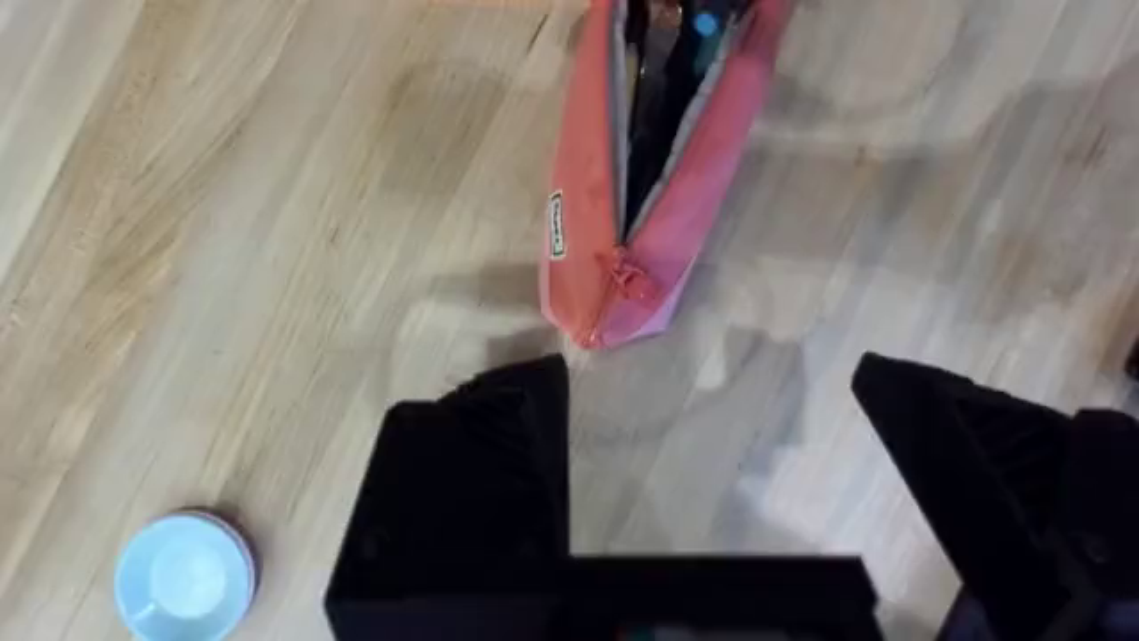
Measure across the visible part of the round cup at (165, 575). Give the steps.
Actual size ~ 8.3 cm
Edge pixels: (114, 575), (257, 575)
Size in the image = 257 - 114 = 143 px
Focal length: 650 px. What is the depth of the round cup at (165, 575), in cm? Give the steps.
Distance = focal length * actual size / size in the image = 650 * 8.3 / 143 = 37.7 cm
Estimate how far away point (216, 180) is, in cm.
40.1
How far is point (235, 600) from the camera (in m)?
0.38
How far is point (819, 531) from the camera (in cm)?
39.1
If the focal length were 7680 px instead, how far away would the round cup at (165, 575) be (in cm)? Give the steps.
Distance = focal length * actual size / size in the image = 7680 * 8.3 / 143 = 445.8 cm
